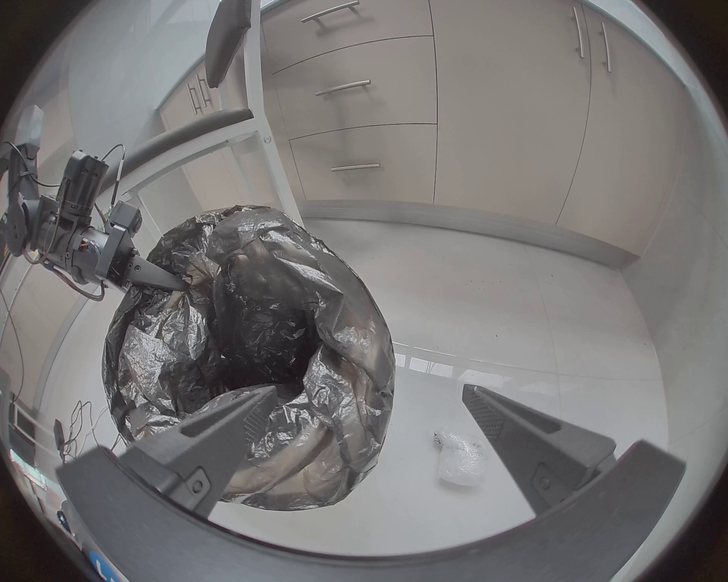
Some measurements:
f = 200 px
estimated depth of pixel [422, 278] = 49 cm.
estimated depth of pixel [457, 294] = 44 cm.
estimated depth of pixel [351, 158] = 51 cm.
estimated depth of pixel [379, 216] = 70 cm.
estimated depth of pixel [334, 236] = 68 cm.
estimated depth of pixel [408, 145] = 43 cm.
